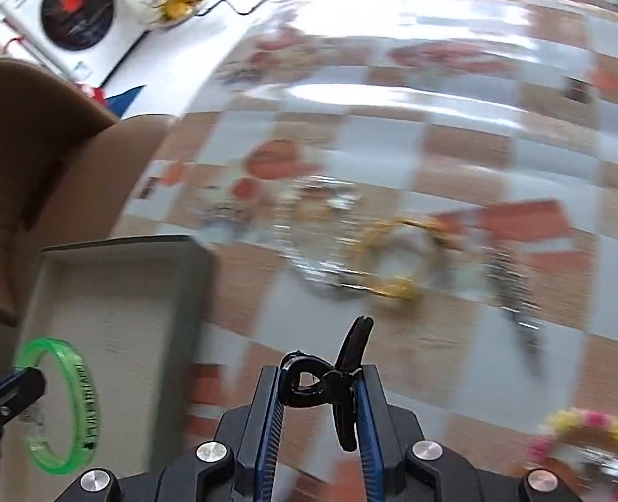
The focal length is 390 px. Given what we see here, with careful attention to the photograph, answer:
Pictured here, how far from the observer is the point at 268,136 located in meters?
0.327

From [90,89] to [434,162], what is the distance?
1990 millimetres

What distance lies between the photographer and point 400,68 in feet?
1.009

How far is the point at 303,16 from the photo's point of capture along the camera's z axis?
0.395 meters

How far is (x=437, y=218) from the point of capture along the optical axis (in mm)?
240

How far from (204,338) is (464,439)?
184 mm

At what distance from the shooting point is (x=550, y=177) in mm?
222

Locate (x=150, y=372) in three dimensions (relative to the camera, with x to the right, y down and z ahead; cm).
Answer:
(-11.8, 8.8, 26.0)

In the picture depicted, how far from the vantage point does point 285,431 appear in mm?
214

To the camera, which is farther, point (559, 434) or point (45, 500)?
point (45, 500)

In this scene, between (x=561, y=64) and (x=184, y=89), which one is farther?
(x=184, y=89)

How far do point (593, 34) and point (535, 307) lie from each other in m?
0.282

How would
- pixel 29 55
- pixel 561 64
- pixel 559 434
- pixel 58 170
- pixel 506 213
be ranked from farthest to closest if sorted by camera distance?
pixel 29 55
pixel 58 170
pixel 561 64
pixel 506 213
pixel 559 434

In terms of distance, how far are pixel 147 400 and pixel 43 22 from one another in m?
2.201

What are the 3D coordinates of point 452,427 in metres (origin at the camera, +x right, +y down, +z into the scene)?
(0.078, 0.094, 0.183)

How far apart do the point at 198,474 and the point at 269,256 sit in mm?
212

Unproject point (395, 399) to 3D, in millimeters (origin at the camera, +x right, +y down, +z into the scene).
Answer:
(48, 82, 201)

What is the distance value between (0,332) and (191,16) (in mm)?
1994

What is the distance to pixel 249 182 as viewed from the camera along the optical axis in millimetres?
311

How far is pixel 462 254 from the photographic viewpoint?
0.734ft

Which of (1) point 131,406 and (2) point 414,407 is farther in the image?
(1) point 131,406

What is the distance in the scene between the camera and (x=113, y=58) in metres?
1.900

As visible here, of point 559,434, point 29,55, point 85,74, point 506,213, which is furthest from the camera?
point 85,74
